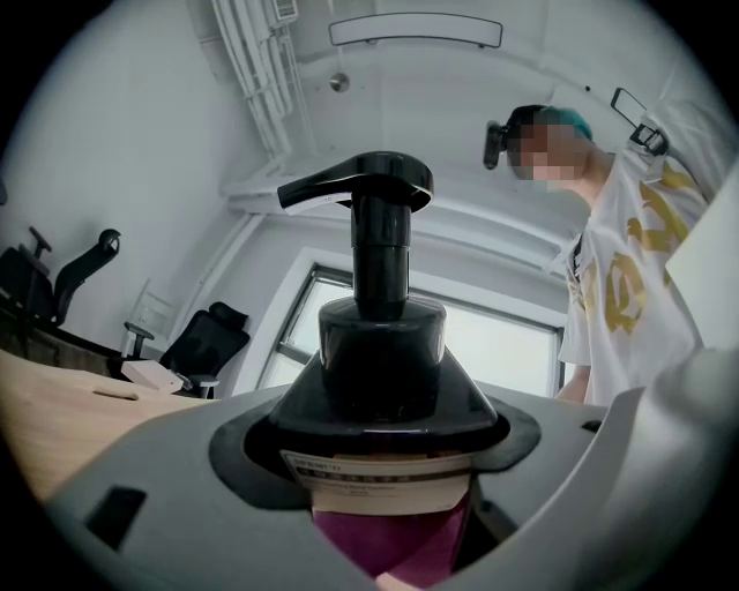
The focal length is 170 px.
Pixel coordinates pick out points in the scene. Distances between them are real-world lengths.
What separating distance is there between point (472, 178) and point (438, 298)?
1.390 meters

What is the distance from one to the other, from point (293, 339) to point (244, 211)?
1590mm

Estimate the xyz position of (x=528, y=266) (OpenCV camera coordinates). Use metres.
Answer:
(1.216, -0.235, 1.118)

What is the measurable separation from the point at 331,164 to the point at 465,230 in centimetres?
179.8

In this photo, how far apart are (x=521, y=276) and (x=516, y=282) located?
0.291ft

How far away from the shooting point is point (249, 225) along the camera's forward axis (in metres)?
1.443

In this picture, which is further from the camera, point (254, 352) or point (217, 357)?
point (254, 352)

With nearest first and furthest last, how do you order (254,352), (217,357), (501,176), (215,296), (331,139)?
(217,357), (254,352), (215,296), (501,176), (331,139)

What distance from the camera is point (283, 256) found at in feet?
4.809

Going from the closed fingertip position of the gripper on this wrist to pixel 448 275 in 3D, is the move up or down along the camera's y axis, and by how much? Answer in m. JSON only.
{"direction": "up", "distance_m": 0.207}

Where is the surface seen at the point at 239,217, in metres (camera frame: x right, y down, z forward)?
(-1.608, -0.927, 1.661)

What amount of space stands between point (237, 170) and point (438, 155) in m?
2.275

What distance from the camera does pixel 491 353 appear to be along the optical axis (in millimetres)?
1288

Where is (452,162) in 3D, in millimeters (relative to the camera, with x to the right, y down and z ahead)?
(868, -1515, 1598)

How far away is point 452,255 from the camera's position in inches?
52.13

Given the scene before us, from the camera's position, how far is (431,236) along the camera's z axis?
1291 millimetres

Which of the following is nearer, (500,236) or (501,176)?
(500,236)

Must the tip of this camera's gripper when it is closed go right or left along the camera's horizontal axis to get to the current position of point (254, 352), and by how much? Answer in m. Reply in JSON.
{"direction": "left", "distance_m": 0.959}

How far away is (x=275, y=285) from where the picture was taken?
52.97 inches

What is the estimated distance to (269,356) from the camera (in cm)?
134.7

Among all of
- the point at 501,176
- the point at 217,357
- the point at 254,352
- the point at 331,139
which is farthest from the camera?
the point at 331,139

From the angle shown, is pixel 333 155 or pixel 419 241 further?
pixel 333 155

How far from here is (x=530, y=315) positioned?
1.259 m

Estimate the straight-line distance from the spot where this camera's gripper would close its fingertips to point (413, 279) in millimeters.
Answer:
1373

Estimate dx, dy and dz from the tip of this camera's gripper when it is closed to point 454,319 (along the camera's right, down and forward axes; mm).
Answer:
(682, 154, 1332)

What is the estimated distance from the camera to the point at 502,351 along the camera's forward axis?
4.200ft

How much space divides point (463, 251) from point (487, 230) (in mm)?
291
